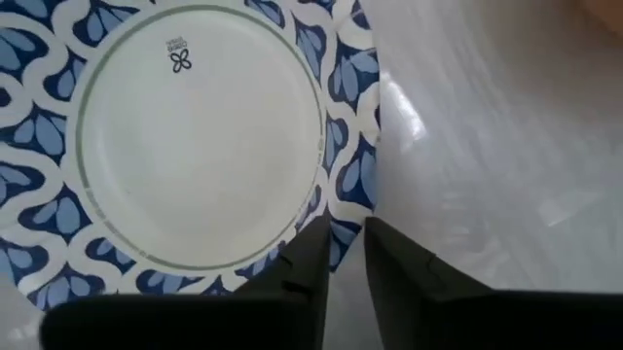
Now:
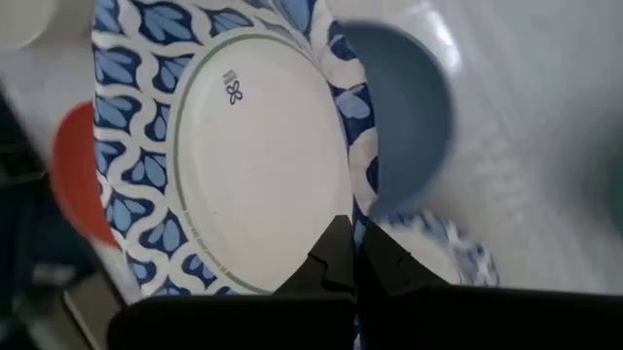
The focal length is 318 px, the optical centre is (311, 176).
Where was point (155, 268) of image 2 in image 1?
moved
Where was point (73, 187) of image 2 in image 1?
out of view
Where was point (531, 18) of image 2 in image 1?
out of view
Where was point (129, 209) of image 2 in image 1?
moved
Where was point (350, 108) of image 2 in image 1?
moved
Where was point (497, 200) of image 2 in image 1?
out of view
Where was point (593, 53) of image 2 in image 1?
out of view
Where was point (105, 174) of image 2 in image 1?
out of view
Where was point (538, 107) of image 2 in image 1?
out of view
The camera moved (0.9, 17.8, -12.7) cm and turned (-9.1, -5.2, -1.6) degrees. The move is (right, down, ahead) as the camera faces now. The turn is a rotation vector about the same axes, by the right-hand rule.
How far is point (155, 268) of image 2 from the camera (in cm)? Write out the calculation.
Same point in image 1: it moved, so can't triangulate
Depth ≈ 15.4 cm
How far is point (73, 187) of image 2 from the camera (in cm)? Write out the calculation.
Same point in image 1: out of view, so can't triangulate
Depth ≈ 33.8 cm
